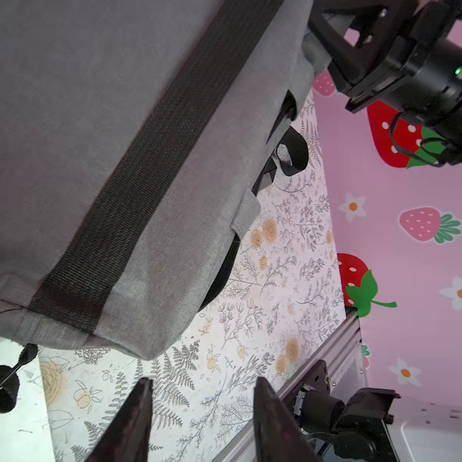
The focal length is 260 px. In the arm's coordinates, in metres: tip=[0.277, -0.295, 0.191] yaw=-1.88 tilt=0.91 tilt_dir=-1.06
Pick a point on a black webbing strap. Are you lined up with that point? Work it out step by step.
Black webbing strap: pixel (72, 294)
Spot straight below the gripper: (124, 345)
Error right in the picture ≈ -0.027 m
Error up in the picture ≈ 0.029 m
Picture right, in the arm's axes = (cos(yaw), sin(yaw)) = (cos(-1.88), sin(-1.88)) = (-0.304, -0.953)
Picture up, in the arm's axes = (-sin(yaw), cos(yaw)) = (0.953, -0.304)
Move = error right · picture right + error up · picture up = -0.027 · (-0.304, -0.953) + 0.029 · (0.953, -0.304) = (0.036, 0.017) m
Target = tip + move = (0.277, -0.295) + (0.036, 0.017) = (0.313, -0.278) m
Length of the move = √(0.036² + 0.017²) = 0.040 m
Lined up (within 0.02 m)? 0.040 ≥ 0.02, so no
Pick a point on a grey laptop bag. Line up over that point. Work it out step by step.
Grey laptop bag: pixel (64, 137)
Spot straight below the gripper: (124, 345)
Error right in the picture ≈ -0.037 m
Error up in the picture ≈ 0.112 m
Picture right, in the arm's axes = (cos(yaw), sin(yaw)) = (cos(-1.88), sin(-1.88)) = (-0.304, -0.953)
Picture up, in the arm's axes = (-sin(yaw), cos(yaw)) = (0.953, -0.304)
Move = error right · picture right + error up · picture up = -0.037 · (-0.304, -0.953) + 0.112 · (0.953, -0.304) = (0.118, 0.001) m
Target = tip + move = (0.277, -0.295) + (0.118, 0.001) = (0.395, -0.294) m
Length of the move = √(0.118² + 0.001²) = 0.118 m
Lined up already (within 0.02 m)? 0.118 ≥ 0.02, so no
